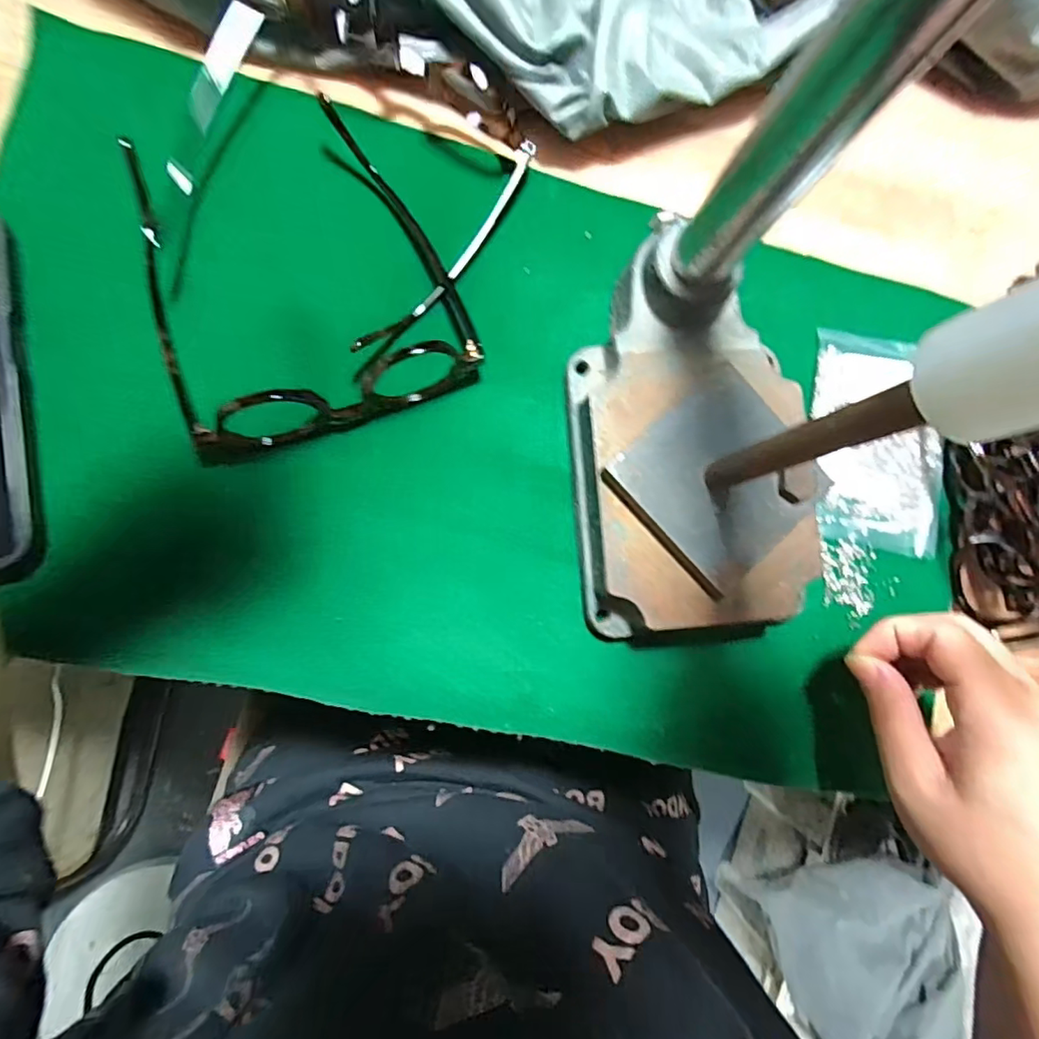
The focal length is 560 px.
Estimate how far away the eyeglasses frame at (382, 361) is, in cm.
26.2
